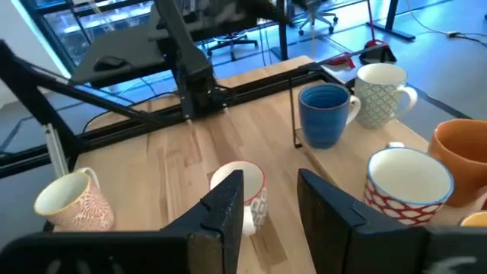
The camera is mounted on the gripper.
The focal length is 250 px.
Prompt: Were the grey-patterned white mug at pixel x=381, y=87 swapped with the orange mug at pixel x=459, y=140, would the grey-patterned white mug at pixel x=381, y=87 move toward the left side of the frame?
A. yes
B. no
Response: B

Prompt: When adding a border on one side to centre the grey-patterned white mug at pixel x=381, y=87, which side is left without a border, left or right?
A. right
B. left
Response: B

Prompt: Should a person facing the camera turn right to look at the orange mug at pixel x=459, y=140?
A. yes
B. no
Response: B

